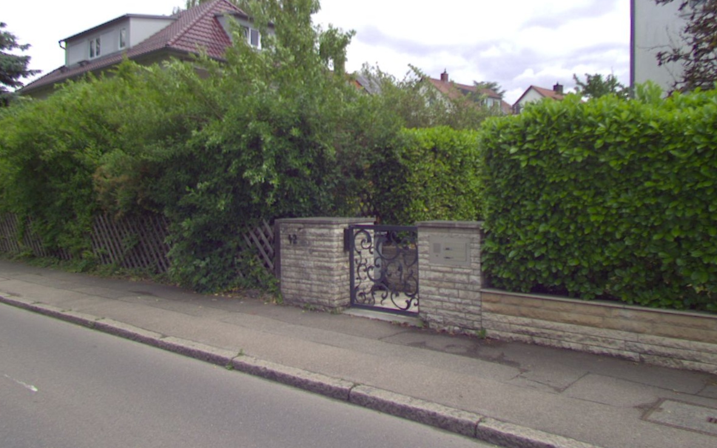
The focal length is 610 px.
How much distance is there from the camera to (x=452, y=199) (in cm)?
1017

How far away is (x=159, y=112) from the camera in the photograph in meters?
8.80

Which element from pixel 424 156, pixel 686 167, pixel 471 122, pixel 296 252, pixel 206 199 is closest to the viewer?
pixel 686 167

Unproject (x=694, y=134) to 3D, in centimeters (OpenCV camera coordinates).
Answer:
(256, -67, 471)

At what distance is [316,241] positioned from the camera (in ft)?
25.1

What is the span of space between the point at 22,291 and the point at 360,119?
6285 millimetres

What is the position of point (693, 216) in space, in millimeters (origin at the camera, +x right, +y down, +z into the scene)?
(2588, -59, 4827)

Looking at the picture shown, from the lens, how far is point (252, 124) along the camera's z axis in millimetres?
8083

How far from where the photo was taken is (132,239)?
10756mm

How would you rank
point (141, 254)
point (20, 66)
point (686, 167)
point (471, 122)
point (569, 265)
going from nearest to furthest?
1. point (686, 167)
2. point (569, 265)
3. point (141, 254)
4. point (471, 122)
5. point (20, 66)

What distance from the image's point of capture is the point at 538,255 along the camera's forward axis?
19.2 ft

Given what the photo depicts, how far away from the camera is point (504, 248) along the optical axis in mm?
6020

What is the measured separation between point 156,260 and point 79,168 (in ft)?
10.3

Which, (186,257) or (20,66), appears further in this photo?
(20,66)

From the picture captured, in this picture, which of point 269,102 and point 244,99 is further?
point 244,99

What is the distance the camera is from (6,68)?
69.0 feet

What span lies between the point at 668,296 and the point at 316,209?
4.98 metres

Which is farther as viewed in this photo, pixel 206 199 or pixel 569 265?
pixel 206 199

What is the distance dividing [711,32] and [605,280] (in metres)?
6.32

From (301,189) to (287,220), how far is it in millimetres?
466

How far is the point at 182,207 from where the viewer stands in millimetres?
9078

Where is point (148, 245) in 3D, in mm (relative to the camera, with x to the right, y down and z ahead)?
(-3696, 368, 10504)

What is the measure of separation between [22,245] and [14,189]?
1.32m
